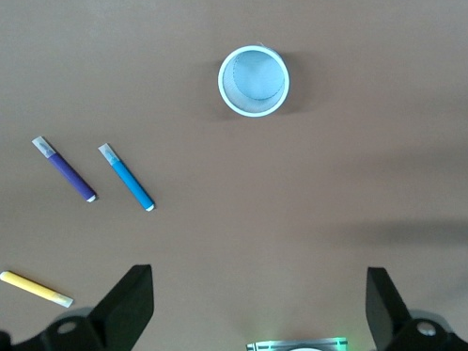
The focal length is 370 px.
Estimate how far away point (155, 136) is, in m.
0.587
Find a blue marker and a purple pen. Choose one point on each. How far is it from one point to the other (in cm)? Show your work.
Blue marker: pixel (111, 156), depth ~ 59.0 cm
Purple pen: pixel (39, 142), depth ~ 58.5 cm
Gap across the image ~ 11.7 cm
Depth gap = 59.0 - 58.5 = 0.5 cm
Total distance = sqrt(gap across the image**2 + depth gap**2) = sqrt(11.7**2 + 0.5**2) = 11.7 cm
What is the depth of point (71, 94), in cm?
56.9
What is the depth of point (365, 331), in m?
0.697
